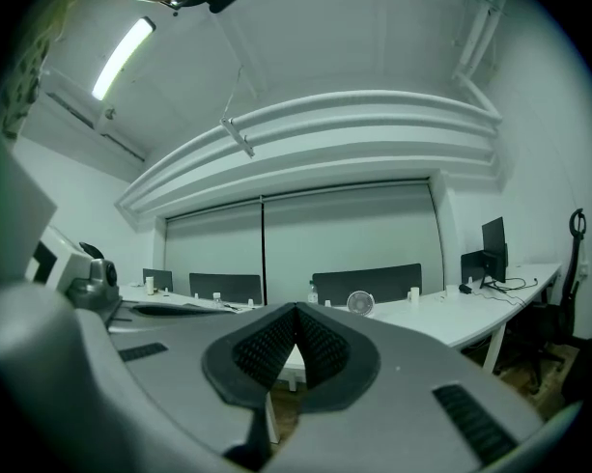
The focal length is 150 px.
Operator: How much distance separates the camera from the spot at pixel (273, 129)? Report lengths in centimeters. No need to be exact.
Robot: 93 cm
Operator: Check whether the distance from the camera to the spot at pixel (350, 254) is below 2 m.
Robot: yes
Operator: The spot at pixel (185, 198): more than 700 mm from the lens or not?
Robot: yes
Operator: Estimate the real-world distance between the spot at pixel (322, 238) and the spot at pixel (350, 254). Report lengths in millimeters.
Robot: 285 mm
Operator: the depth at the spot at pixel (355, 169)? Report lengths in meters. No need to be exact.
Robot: 1.11 m
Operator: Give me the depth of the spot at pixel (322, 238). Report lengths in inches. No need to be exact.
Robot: 51 in
